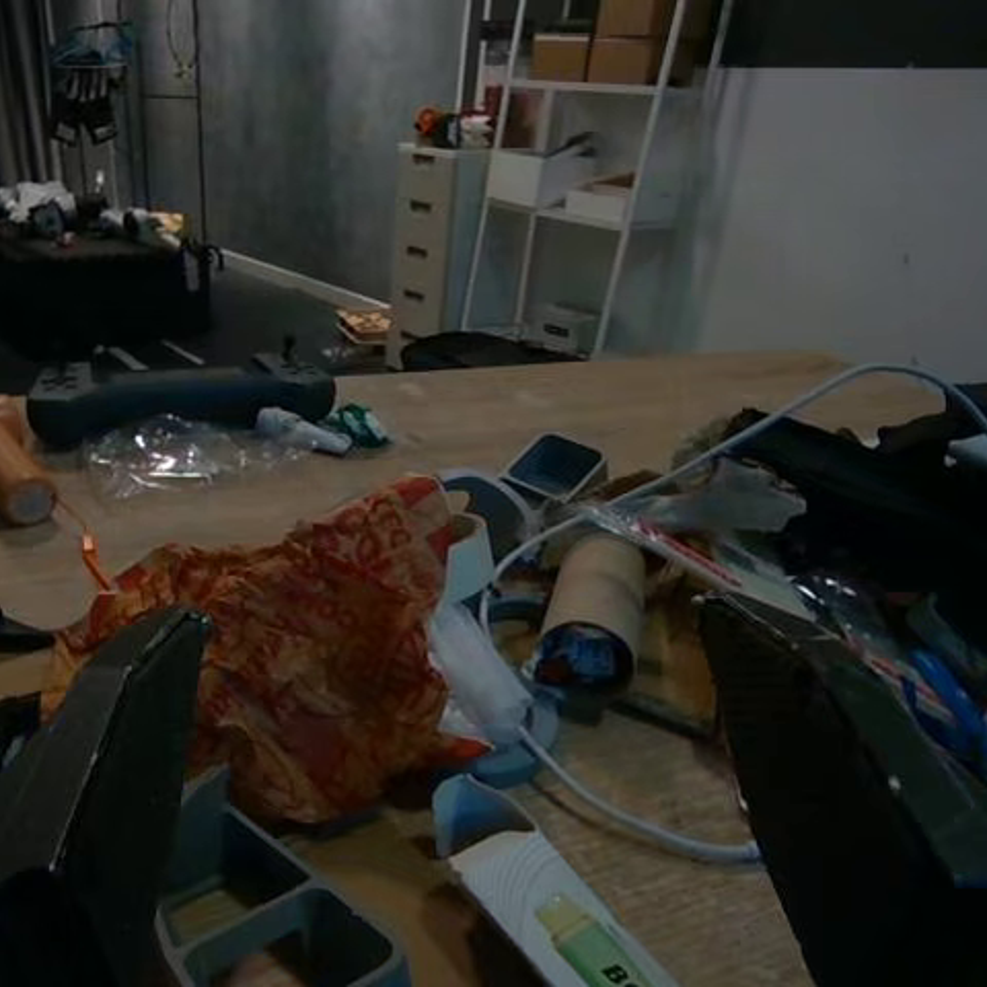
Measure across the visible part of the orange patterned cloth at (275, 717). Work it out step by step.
Real size ≈ 10.1 cm
Endpoints: (228, 550), (304, 821)
Size in pixels = √((304 − 228)² + (821 − 550)²) = 281 px
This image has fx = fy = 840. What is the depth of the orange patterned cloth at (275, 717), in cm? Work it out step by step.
Depth = focal length × real size ÷ size in pixels = 840 × 10.1 ÷ 281 = 30.2 cm
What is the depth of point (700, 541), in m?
0.39
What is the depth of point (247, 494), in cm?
50.3
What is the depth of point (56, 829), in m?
0.06
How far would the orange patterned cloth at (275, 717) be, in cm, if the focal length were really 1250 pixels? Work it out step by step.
Depth = focal length × real size ÷ size in pixels = 1250 × 10.1 ÷ 281 = 44.9 cm
